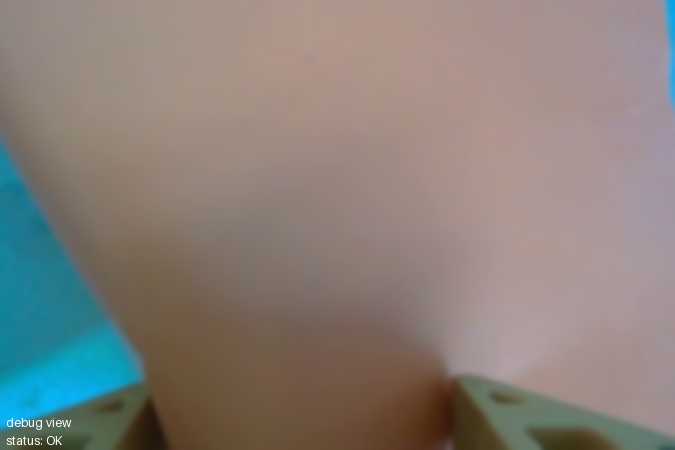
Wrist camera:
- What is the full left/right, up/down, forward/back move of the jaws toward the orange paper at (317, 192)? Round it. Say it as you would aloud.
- zero centimetres right / four centimetres up / two centimetres forward
